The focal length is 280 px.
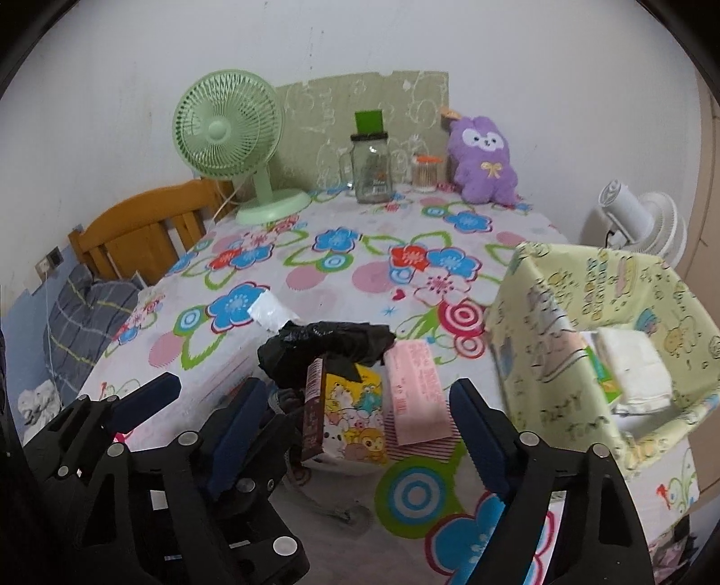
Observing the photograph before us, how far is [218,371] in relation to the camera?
23.8 centimetres

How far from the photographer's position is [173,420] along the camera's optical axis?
7.75 inches

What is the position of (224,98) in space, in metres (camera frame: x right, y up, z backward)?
(-0.215, 0.339, -0.313)

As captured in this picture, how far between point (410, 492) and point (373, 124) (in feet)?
1.73

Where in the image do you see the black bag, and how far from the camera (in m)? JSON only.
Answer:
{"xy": [324, 351], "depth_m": 0.195}

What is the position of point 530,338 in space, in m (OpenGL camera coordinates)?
(0.100, -0.017, -0.138)

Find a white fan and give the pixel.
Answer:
[639, 221]

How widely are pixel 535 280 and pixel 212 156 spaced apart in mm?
498

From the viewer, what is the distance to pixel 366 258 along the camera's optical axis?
35.8 cm

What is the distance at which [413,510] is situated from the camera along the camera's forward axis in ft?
0.44

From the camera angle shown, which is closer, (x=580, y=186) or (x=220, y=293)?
(x=220, y=293)

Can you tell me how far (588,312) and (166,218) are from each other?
0.96 meters

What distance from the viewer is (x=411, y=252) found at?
1.171 feet

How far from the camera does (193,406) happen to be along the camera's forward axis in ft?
0.69

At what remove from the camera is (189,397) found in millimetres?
216

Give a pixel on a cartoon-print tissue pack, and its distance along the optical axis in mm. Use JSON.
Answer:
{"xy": [355, 419], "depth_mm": 155}

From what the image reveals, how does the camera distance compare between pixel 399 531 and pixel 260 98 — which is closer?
pixel 399 531

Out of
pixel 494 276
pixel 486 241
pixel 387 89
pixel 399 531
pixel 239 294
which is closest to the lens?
pixel 399 531

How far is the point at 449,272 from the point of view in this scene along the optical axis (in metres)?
0.31

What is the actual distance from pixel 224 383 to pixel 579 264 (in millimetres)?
297

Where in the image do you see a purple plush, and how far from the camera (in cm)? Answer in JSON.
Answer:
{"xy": [483, 158], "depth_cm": 43.8}

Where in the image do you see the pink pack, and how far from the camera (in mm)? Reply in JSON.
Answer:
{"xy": [414, 392], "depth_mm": 192}

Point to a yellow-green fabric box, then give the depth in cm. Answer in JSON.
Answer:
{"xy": [562, 315], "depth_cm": 11.0}
